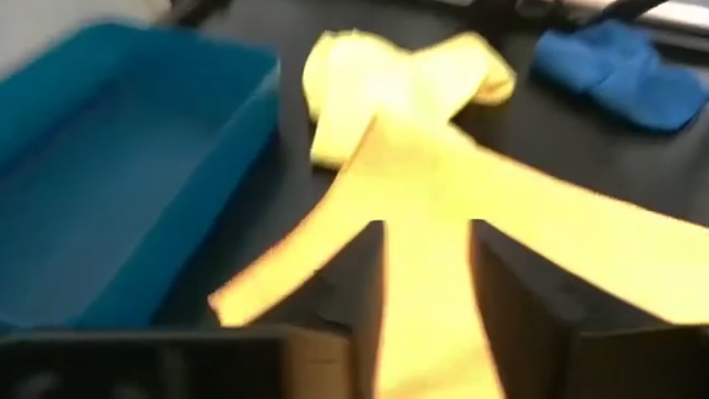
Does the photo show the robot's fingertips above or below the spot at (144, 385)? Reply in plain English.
The robot's fingertips appear above the spot at (144, 385) in the photo.
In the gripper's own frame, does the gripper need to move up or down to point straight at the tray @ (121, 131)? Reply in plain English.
To aim directly at the tray @ (121, 131), the end effector must shift, in its own frame, down.
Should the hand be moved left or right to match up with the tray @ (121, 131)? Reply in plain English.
To line up with the tray @ (121, 131), the gripper must shift left.
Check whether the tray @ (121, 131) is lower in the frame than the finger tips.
No.
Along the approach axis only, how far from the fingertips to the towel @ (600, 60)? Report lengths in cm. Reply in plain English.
The forward distance from the fingertips along the tool axis to the towel @ (600, 60) is 38.3 centimeters.
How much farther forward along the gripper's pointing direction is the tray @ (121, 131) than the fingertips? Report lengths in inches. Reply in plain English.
The approach-axis offset between the TCP and the tray @ (121, 131) is 10.5 inches.
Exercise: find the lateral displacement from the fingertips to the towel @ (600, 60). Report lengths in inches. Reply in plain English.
The horizontal offset in the image from the tool tip to the towel @ (600, 60) is 8.7 inches right.
